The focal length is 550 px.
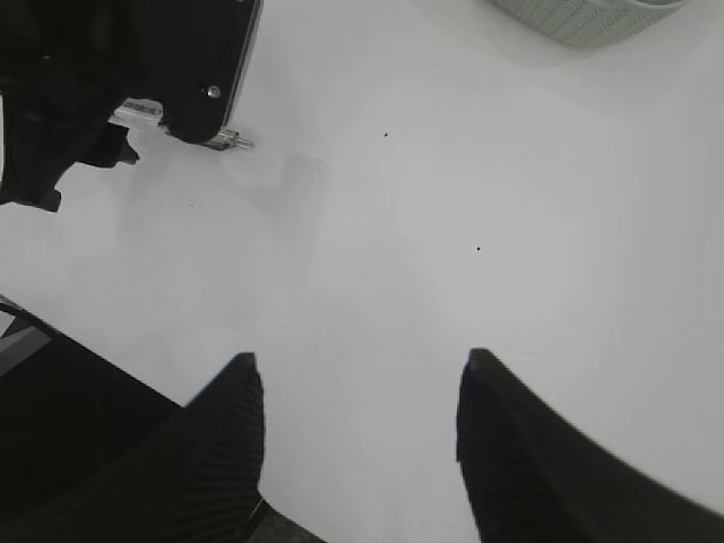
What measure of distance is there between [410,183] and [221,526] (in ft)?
1.065

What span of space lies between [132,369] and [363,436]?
16.1 cm

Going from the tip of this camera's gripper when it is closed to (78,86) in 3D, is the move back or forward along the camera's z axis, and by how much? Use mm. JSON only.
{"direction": "forward", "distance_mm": 80}

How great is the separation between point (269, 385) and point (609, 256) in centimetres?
25.3

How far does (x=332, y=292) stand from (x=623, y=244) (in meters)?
0.209

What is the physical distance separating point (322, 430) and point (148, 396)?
121mm

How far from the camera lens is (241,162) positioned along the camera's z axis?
390mm

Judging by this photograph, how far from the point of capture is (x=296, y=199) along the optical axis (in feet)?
1.275

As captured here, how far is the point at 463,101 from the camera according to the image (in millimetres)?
401

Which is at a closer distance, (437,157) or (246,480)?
(246,480)

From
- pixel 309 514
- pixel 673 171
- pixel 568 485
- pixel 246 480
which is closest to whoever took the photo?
pixel 568 485

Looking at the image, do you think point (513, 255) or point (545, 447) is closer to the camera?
point (545, 447)

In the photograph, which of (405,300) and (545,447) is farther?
(405,300)

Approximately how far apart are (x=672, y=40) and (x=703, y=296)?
18.8 centimetres

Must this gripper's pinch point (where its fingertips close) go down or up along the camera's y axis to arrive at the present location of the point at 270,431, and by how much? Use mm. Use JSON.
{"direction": "down", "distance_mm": 96}

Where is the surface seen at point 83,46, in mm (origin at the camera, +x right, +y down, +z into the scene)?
(-96, -70, 192)

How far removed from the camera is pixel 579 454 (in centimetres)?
7.9

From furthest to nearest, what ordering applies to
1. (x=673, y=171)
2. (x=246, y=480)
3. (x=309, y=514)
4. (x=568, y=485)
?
(x=673, y=171) > (x=309, y=514) > (x=246, y=480) > (x=568, y=485)

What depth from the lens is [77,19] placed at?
0.184 meters

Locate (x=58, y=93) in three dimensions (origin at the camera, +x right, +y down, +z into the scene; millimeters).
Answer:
(-109, -56, 199)

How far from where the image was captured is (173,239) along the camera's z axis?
0.382 meters

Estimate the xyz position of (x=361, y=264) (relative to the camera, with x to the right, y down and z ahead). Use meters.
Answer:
(-0.002, 0.010, 0.386)

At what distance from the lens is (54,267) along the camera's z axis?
377mm

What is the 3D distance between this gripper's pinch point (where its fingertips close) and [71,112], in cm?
15.5

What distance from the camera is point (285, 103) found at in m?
0.395

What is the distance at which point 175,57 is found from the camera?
0.195 m

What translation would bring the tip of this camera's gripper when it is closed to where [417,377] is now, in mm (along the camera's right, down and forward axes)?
(38, 61, 259)
